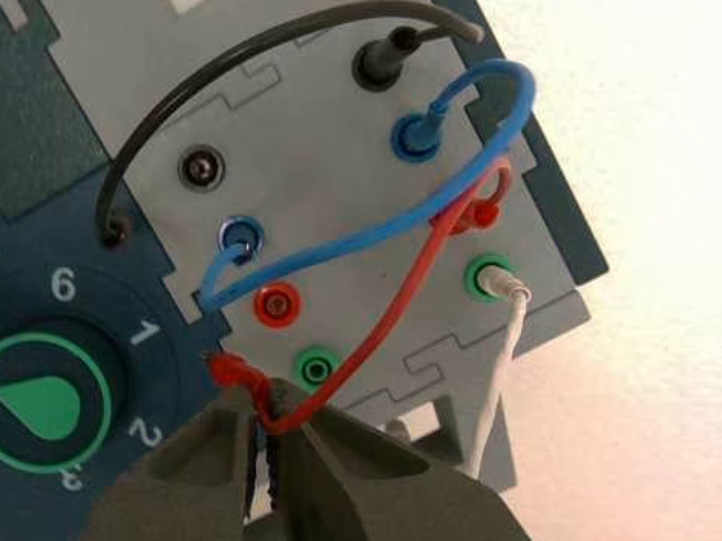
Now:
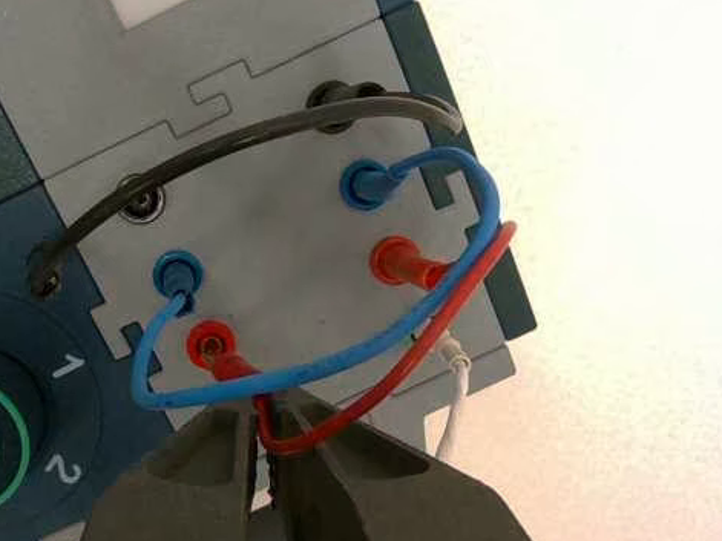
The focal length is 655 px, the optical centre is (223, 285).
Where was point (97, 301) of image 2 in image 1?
[168, 268]
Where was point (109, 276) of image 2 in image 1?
[178, 244]
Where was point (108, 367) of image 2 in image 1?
[181, 331]
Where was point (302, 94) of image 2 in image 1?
[347, 56]
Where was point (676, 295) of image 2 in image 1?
out of view
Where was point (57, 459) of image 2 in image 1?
[138, 422]
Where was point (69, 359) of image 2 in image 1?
[145, 325]
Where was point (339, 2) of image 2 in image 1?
out of view
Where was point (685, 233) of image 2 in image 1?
out of view
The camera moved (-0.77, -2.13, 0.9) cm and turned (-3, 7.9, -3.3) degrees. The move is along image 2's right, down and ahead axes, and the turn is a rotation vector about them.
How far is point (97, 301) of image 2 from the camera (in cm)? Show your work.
In image 1: (168, 268)
Lens distortion: small
Corrected for the turn = (168, 268) rotated by (3, -7.9, 3.3) degrees = (77, 227)
Parallax in y = 227 - 301 = -74 px
Pixels from centre = 227 - 285 = -58 px
Depth = (focal length * move down - pixels from centre * move ahead) / parallax = (655 * (-2.13) - (-58) * 0.9) / (-74) = (-1395.15 - (-52.2)) / (-74) = -1342.95 / (-74) = 18.1 cm
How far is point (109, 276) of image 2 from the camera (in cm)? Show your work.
In image 1: (178, 244)
Lens distortion: small
Corrected for the turn = (178, 244) rotated by (3, -7.9, 3.3) degrees = (89, 203)
Parallax in y = 203 - 276 = -73 px
Pixels from centre = 203 - 285 = -82 px
Depth = (focal length * move down - pixels from centre * move ahead) / parallax = (655 * (-2.13) - (-82) * 0.9) / (-73) = (-1395.15 - (-73.8)) / (-73) = -1321.35 / (-73) = 18.1 cm
